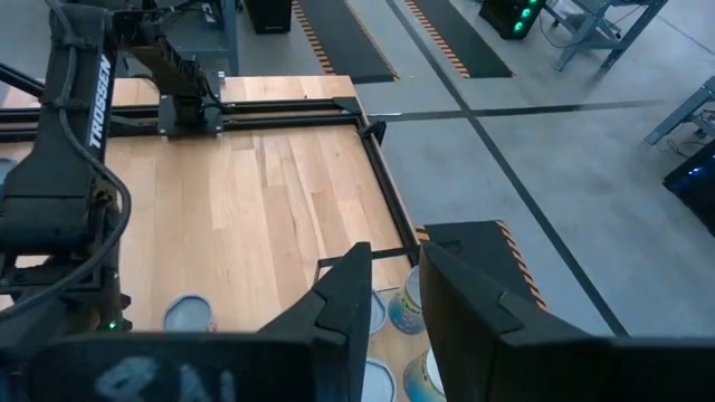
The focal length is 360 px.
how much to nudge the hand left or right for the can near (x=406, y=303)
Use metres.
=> 0.055 to the right
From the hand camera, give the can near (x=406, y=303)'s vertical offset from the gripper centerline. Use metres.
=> 0.252 down
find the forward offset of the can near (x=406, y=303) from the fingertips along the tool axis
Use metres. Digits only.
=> 0.316
